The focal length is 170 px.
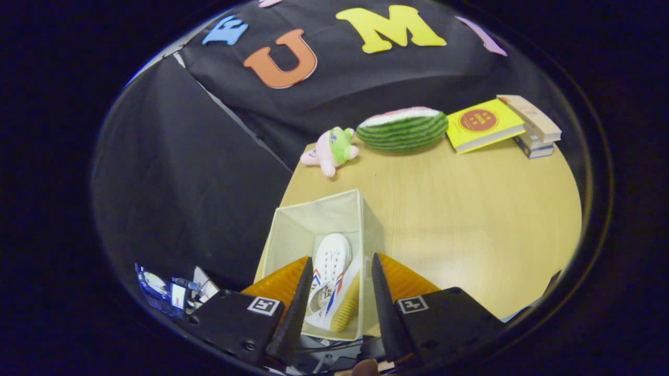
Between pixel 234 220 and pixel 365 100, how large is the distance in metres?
0.929

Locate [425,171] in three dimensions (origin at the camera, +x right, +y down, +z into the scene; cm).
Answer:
(24.1, -6.1, 42.7)

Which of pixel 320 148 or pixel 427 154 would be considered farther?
pixel 320 148

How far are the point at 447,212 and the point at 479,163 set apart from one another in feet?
0.655

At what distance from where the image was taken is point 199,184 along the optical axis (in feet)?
1.973

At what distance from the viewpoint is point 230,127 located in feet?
2.302

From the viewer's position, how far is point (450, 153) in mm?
412

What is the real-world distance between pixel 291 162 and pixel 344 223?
2.588 feet

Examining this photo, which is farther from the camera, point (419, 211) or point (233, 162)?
point (233, 162)

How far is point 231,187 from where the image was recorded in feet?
2.481

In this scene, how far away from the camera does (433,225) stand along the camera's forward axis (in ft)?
1.066

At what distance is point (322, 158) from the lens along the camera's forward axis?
565 millimetres

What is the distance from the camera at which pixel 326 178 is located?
0.635 metres

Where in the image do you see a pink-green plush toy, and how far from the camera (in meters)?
[332,149], 0.535 meters

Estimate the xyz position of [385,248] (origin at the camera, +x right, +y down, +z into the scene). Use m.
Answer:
(0.106, 0.153, 0.350)

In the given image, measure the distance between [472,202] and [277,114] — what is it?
2.865 ft

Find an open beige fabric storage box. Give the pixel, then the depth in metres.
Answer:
[293,229], 0.362 metres

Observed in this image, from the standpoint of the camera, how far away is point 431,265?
27.1 cm

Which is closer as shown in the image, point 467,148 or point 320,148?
point 467,148

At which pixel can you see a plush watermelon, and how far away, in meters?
(404,130), 0.413 meters
